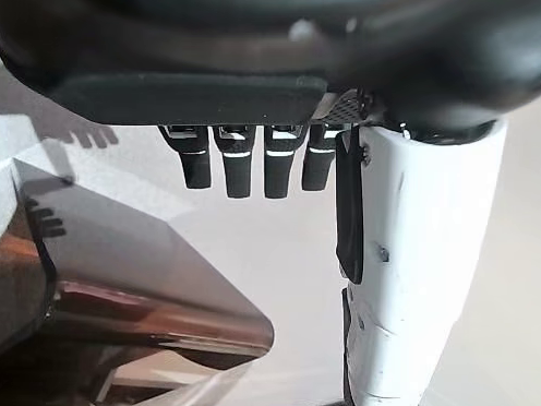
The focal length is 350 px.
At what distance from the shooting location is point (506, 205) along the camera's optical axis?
1.253 metres

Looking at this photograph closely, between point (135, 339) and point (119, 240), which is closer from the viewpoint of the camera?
point (135, 339)

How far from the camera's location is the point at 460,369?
4.269 ft

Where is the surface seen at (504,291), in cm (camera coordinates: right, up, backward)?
(79.4, -30.4, -122.8)

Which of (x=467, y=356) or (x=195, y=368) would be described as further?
(x=467, y=356)

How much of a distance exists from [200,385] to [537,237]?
3.710ft

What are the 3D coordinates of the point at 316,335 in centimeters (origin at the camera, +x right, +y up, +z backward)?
(14.4, -41.8, -111.0)

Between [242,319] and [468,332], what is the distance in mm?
1228

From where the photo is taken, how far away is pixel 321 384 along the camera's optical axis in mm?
1173

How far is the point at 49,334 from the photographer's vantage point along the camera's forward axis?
23.5cm

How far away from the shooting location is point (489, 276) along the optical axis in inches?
49.91

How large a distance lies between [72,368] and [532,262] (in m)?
1.349

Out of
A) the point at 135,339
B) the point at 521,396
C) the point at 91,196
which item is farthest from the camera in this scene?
the point at 521,396

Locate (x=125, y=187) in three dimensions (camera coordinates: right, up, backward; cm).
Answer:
(-25.8, 2.7, -63.1)

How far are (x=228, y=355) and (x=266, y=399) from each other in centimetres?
73.3

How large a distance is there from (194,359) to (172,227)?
1.248 ft

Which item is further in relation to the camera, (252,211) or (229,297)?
(252,211)

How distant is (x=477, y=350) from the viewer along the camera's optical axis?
127.0cm

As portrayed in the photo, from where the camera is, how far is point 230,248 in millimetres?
819

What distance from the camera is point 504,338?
1211 millimetres

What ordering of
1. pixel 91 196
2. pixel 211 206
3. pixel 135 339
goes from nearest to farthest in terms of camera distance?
pixel 135 339, pixel 91 196, pixel 211 206

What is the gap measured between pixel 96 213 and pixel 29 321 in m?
0.250

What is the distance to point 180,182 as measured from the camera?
0.703 meters
